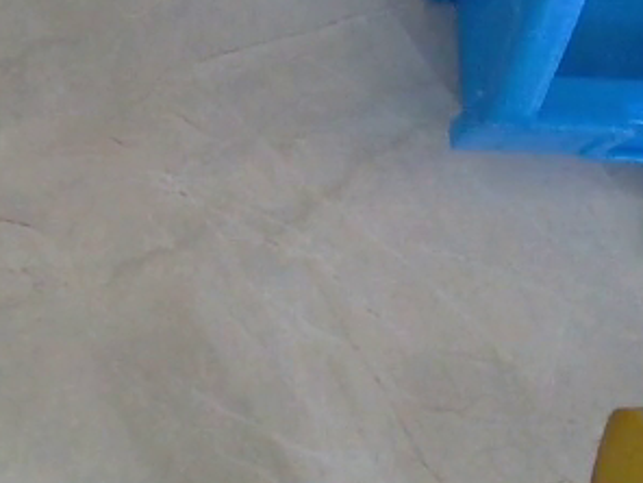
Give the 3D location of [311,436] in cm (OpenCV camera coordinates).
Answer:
(-0.4, 5.9, 27.5)

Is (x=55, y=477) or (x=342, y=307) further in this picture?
(x=342, y=307)

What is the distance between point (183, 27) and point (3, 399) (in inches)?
5.34

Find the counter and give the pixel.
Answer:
(20,155)

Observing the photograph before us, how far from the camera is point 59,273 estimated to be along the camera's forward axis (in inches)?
10.47

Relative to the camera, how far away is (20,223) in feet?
0.871

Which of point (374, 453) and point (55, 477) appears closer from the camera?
point (55, 477)

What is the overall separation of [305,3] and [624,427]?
0.734ft

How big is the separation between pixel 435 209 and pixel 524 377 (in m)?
0.058

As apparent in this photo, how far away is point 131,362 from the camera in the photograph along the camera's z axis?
0.876ft

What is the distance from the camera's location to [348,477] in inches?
10.84

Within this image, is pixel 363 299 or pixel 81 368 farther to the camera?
pixel 363 299

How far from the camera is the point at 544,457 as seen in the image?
0.288 metres

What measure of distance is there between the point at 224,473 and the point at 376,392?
0.053m

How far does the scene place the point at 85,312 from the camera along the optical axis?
26.6 cm

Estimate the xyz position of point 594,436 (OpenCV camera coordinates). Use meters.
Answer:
(0.082, 0.059, 0.292)

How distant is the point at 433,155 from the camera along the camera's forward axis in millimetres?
296

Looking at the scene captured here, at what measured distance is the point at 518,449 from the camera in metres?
0.287
